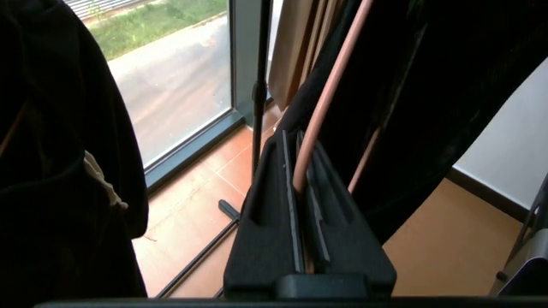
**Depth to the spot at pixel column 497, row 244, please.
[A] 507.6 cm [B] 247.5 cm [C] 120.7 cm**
[C]

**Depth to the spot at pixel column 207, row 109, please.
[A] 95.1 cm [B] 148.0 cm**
[B]

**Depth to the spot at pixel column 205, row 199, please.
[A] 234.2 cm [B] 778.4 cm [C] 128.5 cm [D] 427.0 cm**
[C]

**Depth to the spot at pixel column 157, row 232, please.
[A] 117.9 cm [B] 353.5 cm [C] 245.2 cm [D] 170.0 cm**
[A]

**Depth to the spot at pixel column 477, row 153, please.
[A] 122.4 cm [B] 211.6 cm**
[A]

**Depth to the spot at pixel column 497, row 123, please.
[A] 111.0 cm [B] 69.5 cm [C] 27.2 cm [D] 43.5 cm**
[A]

